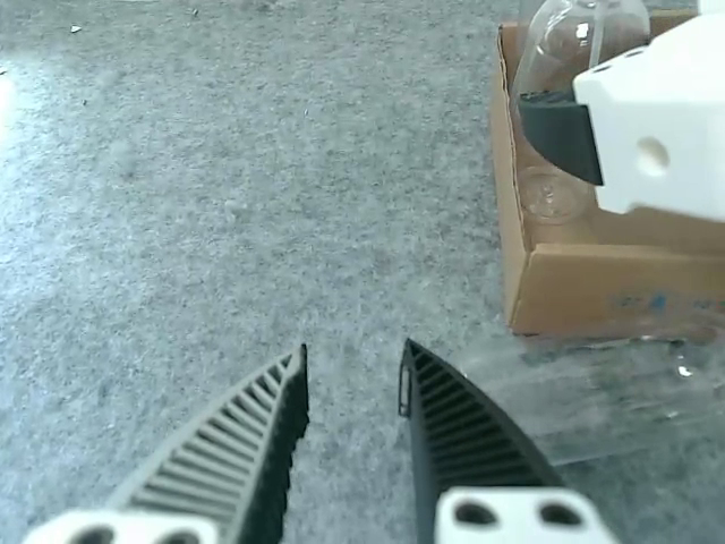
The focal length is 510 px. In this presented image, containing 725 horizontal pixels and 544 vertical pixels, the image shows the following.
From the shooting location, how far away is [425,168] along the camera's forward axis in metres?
0.25

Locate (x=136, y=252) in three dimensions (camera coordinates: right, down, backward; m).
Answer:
(-0.109, -0.011, -0.248)

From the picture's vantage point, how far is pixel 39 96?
0.33 m

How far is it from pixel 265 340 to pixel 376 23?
0.22 metres

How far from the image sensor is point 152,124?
0.30 metres

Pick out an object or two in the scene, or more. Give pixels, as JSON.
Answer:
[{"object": "box", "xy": [612, 285]}]

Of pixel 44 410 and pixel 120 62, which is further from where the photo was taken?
pixel 120 62

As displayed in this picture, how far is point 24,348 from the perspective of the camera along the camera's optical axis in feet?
0.74

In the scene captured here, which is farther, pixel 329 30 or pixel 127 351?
pixel 329 30

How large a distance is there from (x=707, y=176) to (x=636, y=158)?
0.063ft

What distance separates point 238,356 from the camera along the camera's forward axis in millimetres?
210

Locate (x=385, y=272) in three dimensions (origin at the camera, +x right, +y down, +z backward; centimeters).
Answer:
(1.1, -0.1, -22.2)

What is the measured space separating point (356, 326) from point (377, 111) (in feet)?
0.42

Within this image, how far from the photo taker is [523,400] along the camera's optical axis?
0.610 feet

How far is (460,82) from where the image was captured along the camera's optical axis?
0.28 meters

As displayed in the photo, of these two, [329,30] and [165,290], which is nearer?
[165,290]

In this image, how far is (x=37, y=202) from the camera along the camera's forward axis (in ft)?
0.91

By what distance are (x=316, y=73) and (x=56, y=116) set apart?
164 mm
